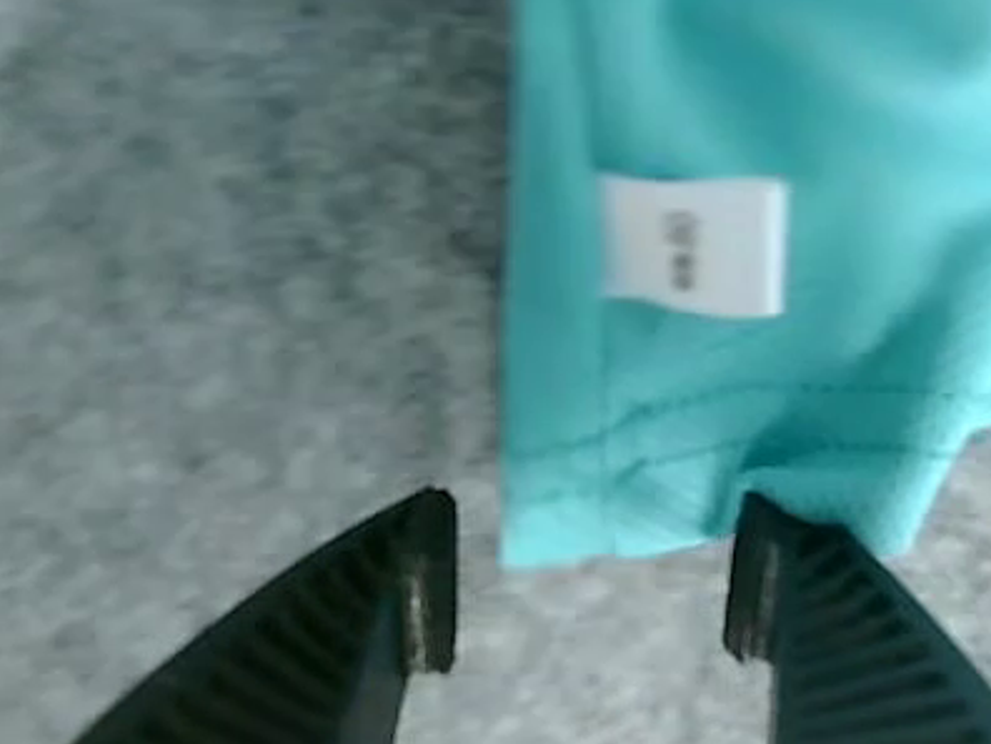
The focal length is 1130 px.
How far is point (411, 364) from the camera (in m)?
0.13
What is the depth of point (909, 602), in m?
0.10
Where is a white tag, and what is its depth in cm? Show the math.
Position in the image: (689, 244)
Opposite edges: (605, 245), (783, 248)
Span in the image = sqrt((783 - 605)^2 + (248 - 245)^2) = 178 px
Actual span: about 2.0 cm
Distance from the camera = focal length * actual span / span in the image = 1130 * 2.0 / 178 = 12.7 cm
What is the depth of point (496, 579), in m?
0.14
